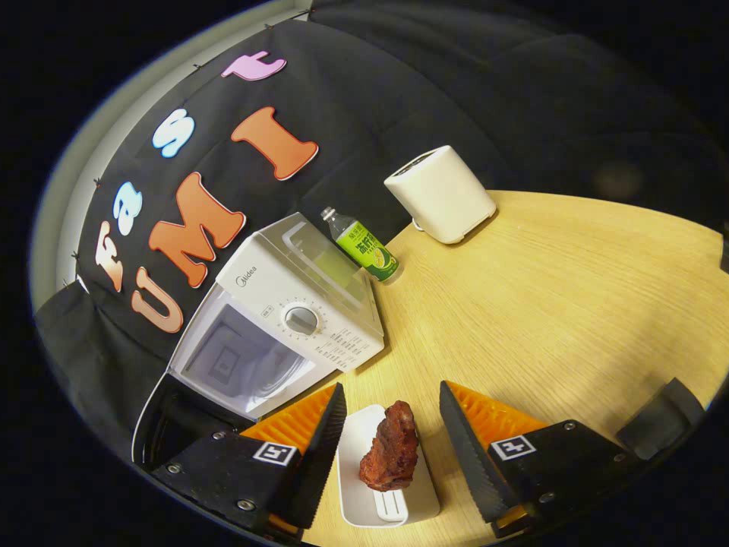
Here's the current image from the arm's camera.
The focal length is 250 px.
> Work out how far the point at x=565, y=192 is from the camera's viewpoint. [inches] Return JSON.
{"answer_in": 20.7}
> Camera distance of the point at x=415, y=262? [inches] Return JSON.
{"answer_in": 18.4}
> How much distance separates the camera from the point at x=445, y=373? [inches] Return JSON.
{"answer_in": 8.7}
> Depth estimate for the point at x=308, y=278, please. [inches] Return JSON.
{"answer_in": 11.3}
